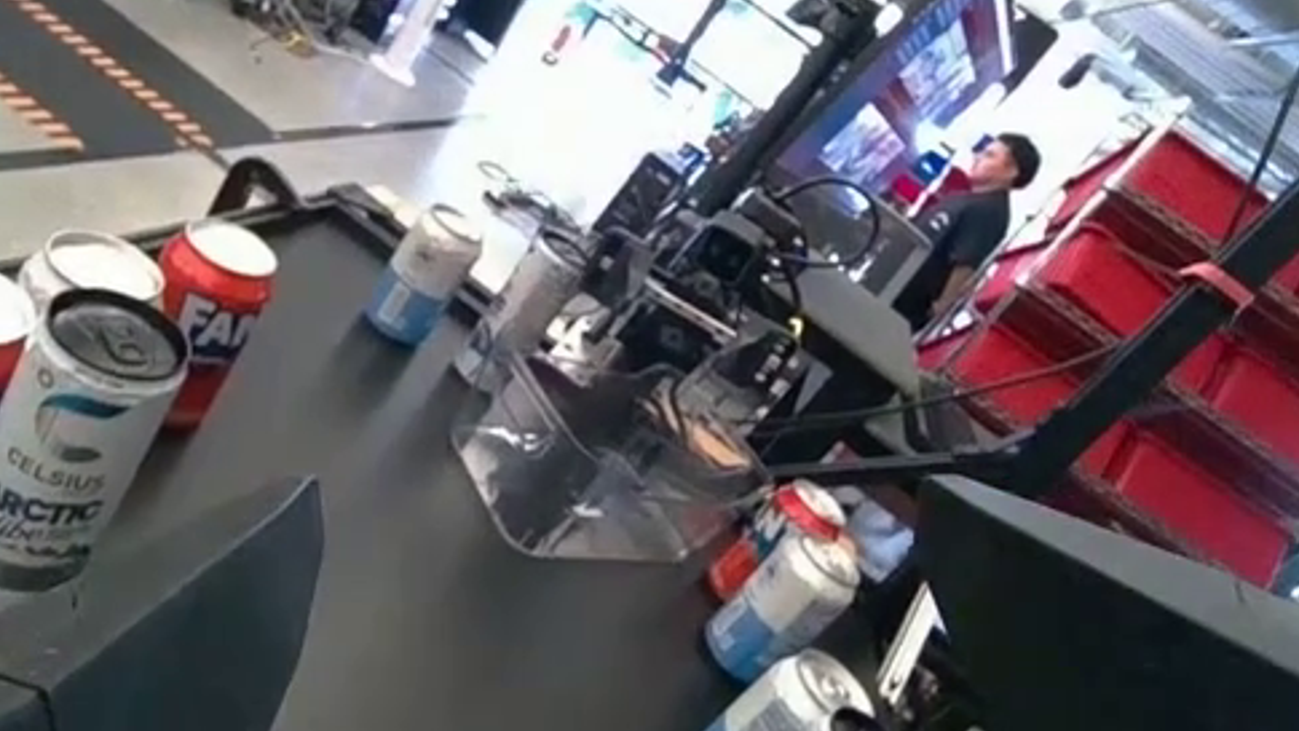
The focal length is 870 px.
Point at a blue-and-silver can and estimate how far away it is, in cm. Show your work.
Position in the image: (432, 258)
Endpoints: (386, 332), (462, 215)
Size in the image = √((462 - 386)² + (332 - 215)²) = 140 px
Physical size ≈ 12.8 cm
Depth = focal length × physical size / size in the image = 870 × 12.8 / 140 = 79.5 cm
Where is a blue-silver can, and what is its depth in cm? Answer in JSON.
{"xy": [807, 686], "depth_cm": 50.3}
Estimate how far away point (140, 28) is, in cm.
330.2
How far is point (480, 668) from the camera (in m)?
0.543
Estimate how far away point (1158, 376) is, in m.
0.731
